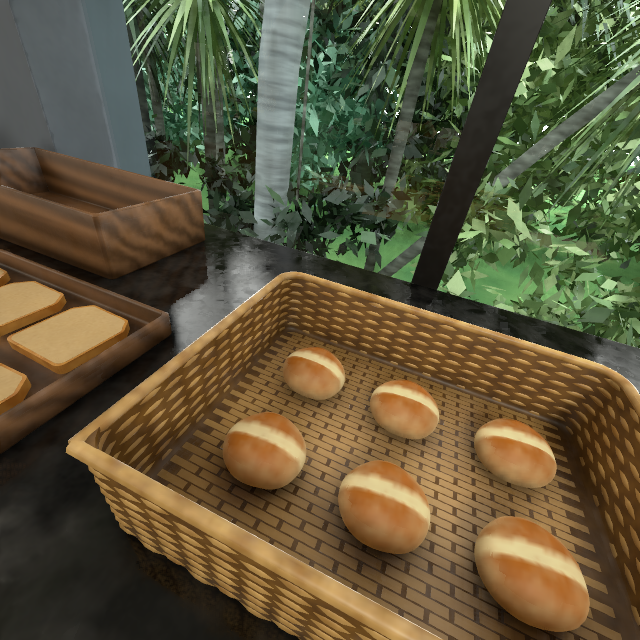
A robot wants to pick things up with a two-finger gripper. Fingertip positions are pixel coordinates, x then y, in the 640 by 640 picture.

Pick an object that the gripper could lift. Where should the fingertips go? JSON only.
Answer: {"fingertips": [[362, 409], [442, 428]]}

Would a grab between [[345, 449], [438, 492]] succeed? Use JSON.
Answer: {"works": false, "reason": "slips"}

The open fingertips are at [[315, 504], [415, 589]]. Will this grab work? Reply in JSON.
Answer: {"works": false, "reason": "slips"}

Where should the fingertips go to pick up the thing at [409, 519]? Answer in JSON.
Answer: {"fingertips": [[334, 476], [431, 551]]}

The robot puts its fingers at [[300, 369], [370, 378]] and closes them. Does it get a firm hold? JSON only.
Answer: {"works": false, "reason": "finger_hits_object"}

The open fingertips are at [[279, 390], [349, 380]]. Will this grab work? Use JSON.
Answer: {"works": true}

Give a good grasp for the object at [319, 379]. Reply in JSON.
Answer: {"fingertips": [[275, 374], [349, 383]]}

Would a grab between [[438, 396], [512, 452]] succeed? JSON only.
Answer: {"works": false, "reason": "finger_hits_object"}

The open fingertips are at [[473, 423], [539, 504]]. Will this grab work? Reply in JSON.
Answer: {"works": true}

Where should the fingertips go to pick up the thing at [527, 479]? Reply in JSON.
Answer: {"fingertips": [[467, 429], [555, 497]]}

